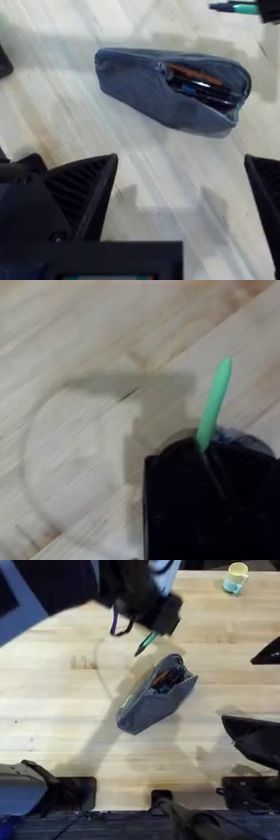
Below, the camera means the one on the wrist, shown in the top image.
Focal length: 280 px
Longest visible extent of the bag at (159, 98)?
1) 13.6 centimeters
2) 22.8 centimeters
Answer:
2
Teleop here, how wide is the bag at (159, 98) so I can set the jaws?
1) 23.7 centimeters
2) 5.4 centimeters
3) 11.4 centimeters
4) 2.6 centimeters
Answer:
3
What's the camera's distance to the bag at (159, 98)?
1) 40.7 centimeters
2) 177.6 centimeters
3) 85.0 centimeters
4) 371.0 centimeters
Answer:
1
